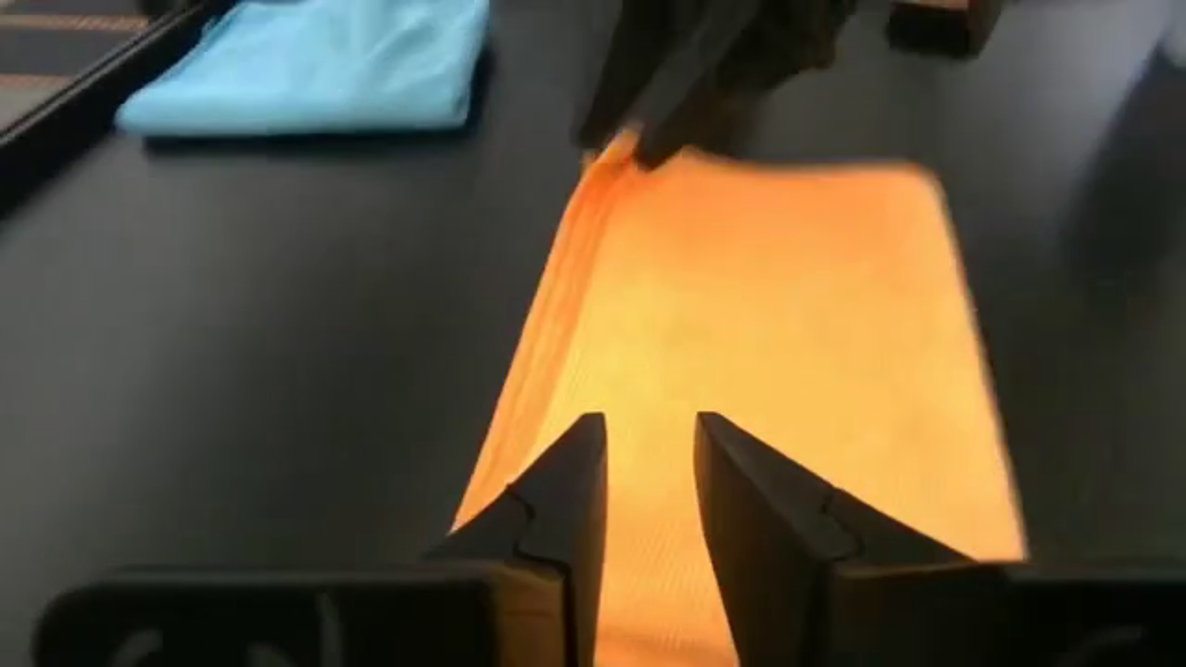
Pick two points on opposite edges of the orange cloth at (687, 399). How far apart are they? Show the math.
True size ~ 17.3 cm
Edges: (484, 449), (974, 330)
Size in the image = sqrt((974 - 484)**2 + (449 - 330)**2) = 504 px
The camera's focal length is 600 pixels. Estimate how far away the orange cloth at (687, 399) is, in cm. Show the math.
Depth = focal length * true size / size in the image = 600 * 17.3 / 504 = 20.6 cm
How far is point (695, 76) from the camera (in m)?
0.19
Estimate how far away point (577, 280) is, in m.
0.24
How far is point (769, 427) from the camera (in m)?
0.19
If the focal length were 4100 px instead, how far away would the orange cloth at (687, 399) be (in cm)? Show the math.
Depth = focal length * true size / size in the image = 4100 * 17.3 / 504 = 140.7 cm
